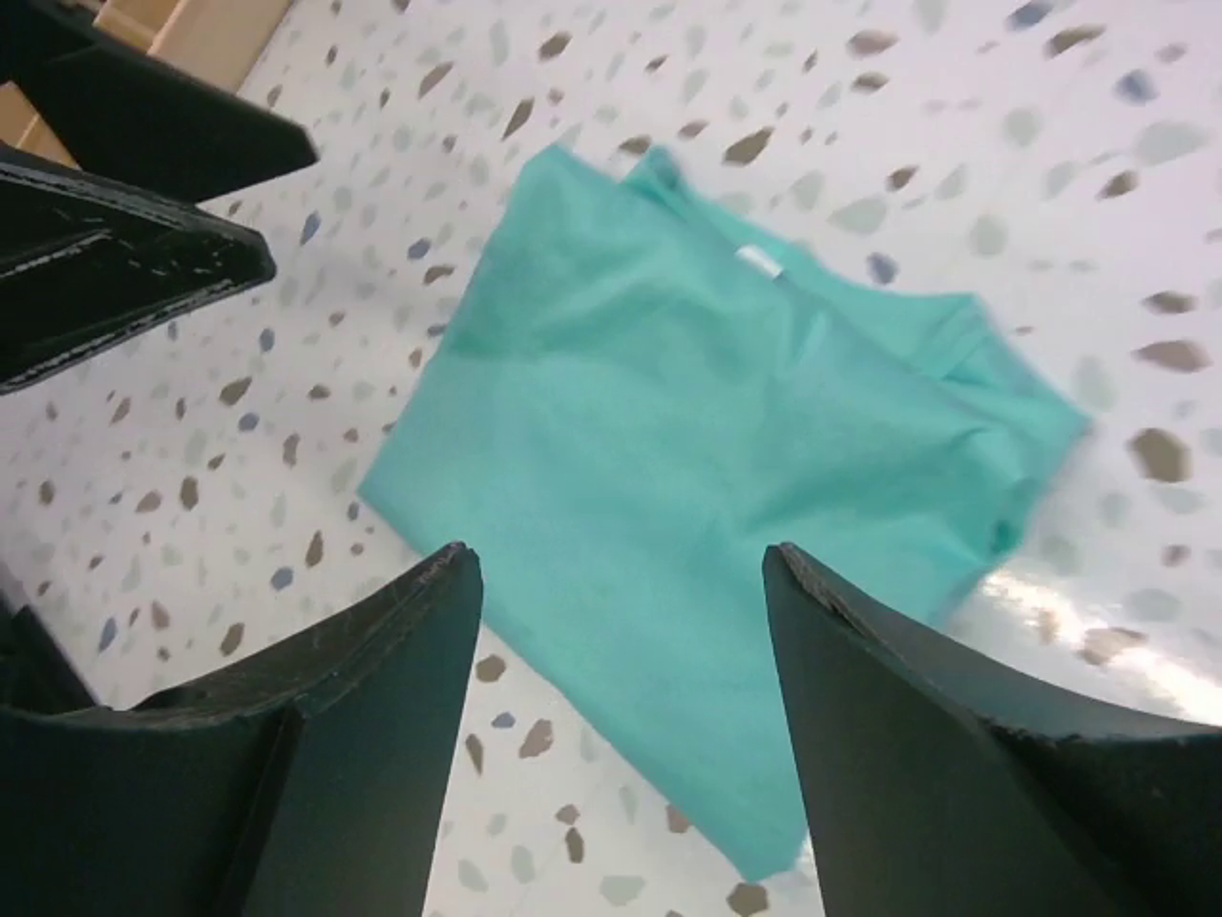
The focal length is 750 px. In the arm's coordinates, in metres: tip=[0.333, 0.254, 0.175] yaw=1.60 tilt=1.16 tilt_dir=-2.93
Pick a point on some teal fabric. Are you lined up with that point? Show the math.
Teal fabric: pixel (642, 409)
Where the gripper would land if it went straight down: (791, 611)
Gap right in the picture ≈ -0.053 m
Gap up in the picture ≈ 0.085 m
Picture right, in the arm's axes = (cos(yaw), sin(yaw)) = (cos(1.60), sin(1.60)) = (-0.029, 1.000)
Picture up, in the arm's axes = (-sin(yaw), cos(yaw)) = (-1.000, -0.029)
Move = gap right × picture right + gap up × picture up = -0.053 × (-0.029, 1.000) + 0.085 × (-1.000, -0.029) = (-0.083, -0.055) m
New position = tip + move = (0.333, 0.254) + (-0.083, -0.055) = (0.250, 0.199) m
Distance to move = √((-0.083)² + (-0.055)²) = 0.100 m
Lined up (within 0.02 m)? 0.100 ≥ 0.02, so no
